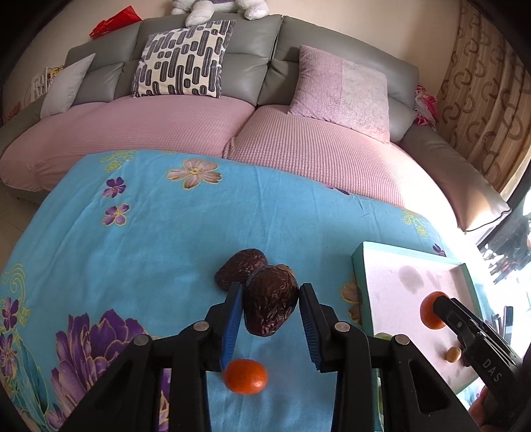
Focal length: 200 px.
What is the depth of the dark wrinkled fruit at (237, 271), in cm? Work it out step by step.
Physical span ≈ 5.5 cm
Edges: (219, 287), (260, 251)
Span in the image = √((260 − 219)² + (287 − 251)²) = 55 px
Distance = focal length × physical span ÷ span in the image = 200 × 5.5 ÷ 55 = 20.0 cm
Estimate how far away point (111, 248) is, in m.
0.190
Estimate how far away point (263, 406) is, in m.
0.132
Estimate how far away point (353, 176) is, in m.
0.419
